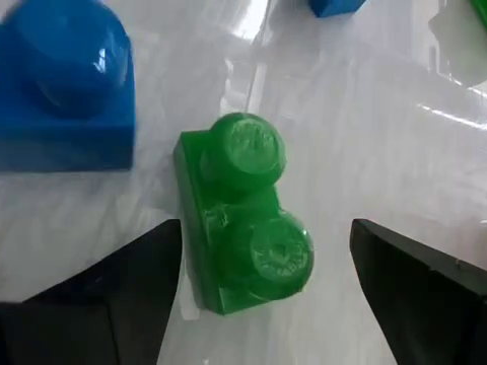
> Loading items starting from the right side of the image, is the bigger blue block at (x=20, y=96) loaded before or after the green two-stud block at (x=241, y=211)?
after
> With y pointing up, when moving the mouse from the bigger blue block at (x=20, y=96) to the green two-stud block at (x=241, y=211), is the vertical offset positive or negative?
negative
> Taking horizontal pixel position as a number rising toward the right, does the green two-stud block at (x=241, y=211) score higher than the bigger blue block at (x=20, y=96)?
yes
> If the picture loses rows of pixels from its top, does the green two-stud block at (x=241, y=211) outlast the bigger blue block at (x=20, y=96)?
yes
